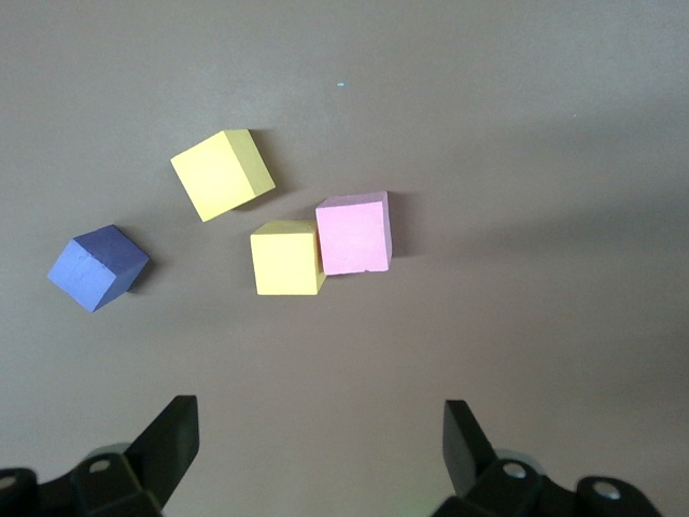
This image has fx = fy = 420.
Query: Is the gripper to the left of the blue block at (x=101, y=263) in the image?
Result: No
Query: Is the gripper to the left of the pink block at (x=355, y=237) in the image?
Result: Yes
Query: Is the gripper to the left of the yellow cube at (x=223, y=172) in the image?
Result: No
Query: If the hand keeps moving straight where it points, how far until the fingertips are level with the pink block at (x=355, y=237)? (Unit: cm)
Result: 21.7 cm more.
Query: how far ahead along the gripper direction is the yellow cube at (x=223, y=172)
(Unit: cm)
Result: 22.0 cm ahead.
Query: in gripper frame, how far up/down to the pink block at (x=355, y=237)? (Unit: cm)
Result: The gripper's vertical error to the pink block at (x=355, y=237), expressed in its own frame, is 6.6 cm up.
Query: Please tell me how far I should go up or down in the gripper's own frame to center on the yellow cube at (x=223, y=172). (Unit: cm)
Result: Move 12.4 cm up.
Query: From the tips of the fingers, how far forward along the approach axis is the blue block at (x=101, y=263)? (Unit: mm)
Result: Roughly 261 mm ahead of the tips.
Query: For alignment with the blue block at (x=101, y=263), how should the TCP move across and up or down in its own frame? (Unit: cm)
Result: The gripper should go 24.1 cm left and 3.9 cm up.
